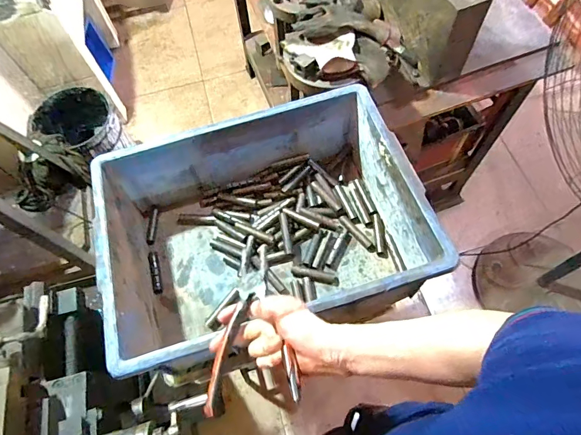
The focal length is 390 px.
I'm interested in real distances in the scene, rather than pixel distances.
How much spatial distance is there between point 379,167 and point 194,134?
1.048 feet

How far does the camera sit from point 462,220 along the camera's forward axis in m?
1.62

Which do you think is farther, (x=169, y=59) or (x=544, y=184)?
(x=169, y=59)

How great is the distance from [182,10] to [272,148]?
1.95 m

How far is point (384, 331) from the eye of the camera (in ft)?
1.33

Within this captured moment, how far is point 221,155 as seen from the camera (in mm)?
715

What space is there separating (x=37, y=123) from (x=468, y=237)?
1.76 meters

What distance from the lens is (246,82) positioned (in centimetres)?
195.5

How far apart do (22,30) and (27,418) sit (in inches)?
57.80

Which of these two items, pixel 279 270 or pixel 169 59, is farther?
pixel 169 59

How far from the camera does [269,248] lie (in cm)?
71.1

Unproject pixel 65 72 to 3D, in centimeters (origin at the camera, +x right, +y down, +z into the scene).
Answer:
(-89.1, -57.3, 153.8)

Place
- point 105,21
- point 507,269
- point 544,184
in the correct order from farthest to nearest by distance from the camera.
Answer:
point 105,21
point 544,184
point 507,269

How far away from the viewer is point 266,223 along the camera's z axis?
72.4cm

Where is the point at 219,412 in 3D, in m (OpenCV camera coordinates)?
(-0.235, 0.649, 1.292)

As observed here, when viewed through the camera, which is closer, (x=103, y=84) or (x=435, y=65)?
(x=435, y=65)

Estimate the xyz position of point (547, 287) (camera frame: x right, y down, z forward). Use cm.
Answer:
(89.3, 24.3, 134.9)

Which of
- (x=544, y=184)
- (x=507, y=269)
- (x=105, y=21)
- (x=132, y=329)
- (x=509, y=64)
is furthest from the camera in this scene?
(x=105, y=21)

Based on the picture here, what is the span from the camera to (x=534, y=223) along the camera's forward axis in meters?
1.50

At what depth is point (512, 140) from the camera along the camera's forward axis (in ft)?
5.50

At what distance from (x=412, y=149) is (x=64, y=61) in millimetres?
1356

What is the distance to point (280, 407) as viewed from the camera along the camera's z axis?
51.49 inches

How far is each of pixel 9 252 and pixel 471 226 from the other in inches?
68.01
